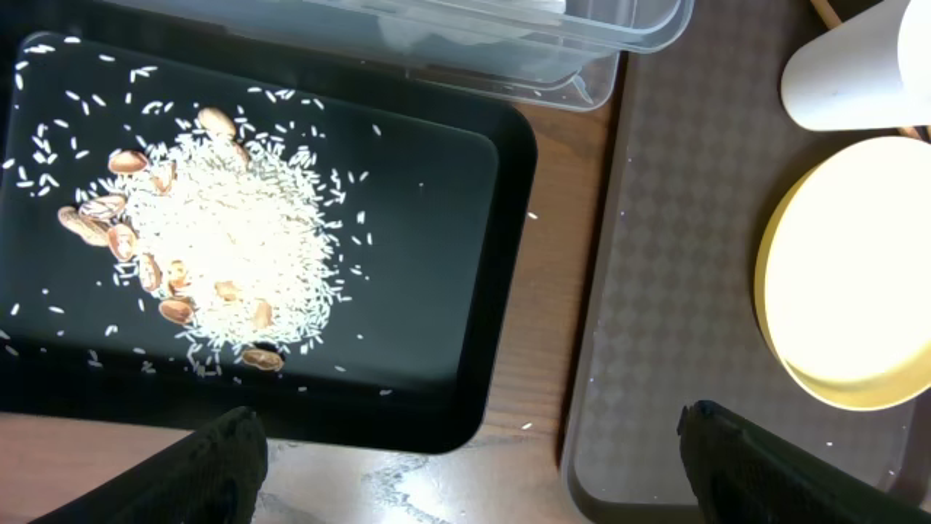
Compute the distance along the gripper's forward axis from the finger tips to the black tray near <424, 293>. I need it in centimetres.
~17.2 cm
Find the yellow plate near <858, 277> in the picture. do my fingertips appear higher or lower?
Lower
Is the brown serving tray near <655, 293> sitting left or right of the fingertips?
Right
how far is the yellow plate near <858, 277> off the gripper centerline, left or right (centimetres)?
27.6 cm to the right
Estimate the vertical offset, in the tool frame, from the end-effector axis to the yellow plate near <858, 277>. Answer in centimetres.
8.3 cm down
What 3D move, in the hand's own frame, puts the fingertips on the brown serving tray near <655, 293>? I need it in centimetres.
12.1 cm to the right, 8.0 cm down and 19.7 cm forward
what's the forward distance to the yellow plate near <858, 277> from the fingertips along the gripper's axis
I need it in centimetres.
~22.3 cm
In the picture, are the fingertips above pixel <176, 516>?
Yes
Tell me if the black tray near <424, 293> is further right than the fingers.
No
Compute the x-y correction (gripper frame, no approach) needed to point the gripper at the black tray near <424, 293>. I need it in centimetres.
2.6 cm to the left and 6.7 cm down
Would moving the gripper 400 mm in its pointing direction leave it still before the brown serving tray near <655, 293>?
No
